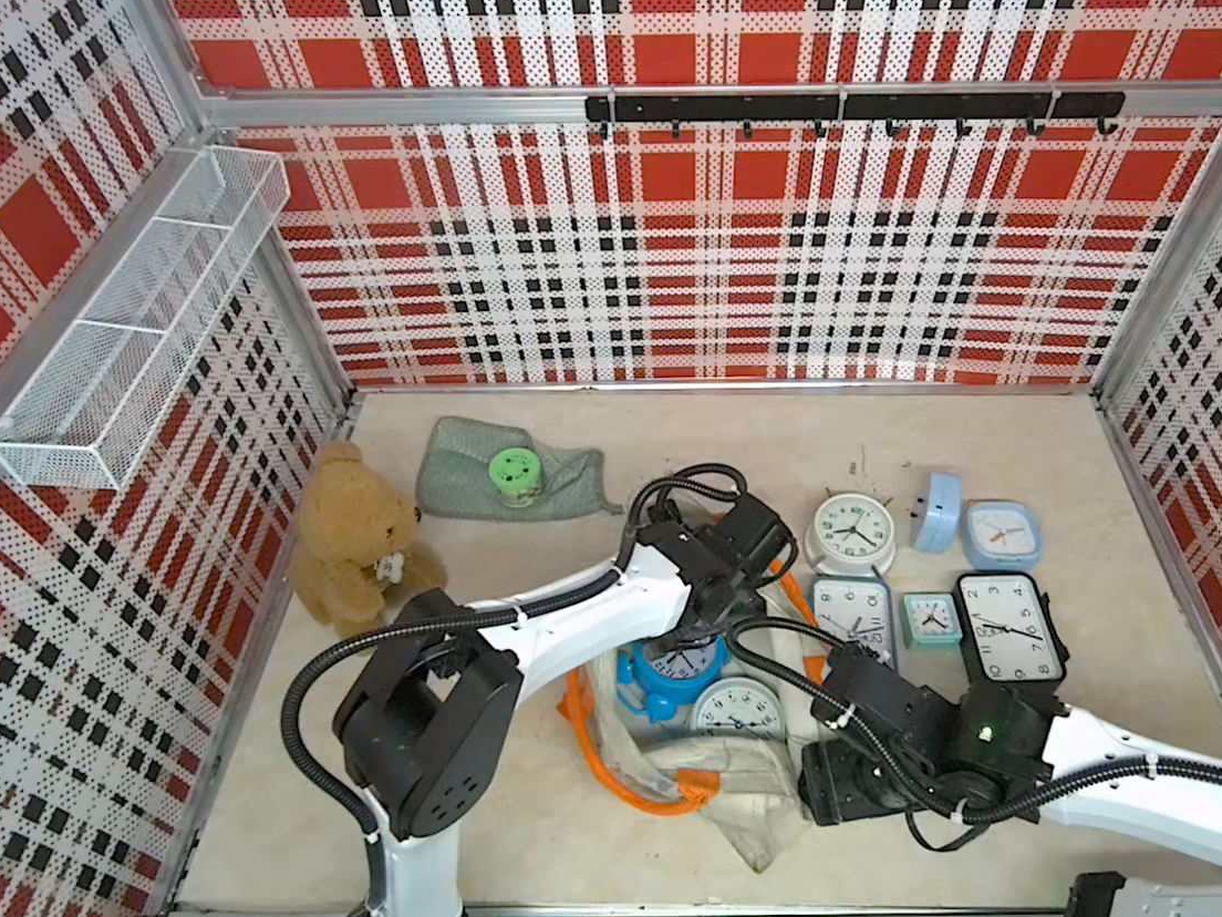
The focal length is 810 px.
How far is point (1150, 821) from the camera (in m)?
0.481
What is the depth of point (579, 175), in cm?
100.5
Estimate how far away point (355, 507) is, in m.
0.852
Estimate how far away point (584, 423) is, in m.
1.215
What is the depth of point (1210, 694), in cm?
93.8
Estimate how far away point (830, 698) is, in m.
0.582
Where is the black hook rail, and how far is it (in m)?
(1037, 107), 0.905 m
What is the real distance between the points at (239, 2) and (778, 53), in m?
0.567
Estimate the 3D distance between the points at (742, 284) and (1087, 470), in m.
0.549
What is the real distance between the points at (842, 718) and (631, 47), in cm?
72.3
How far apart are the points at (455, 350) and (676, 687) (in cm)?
63.6
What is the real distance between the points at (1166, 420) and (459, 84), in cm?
101.4
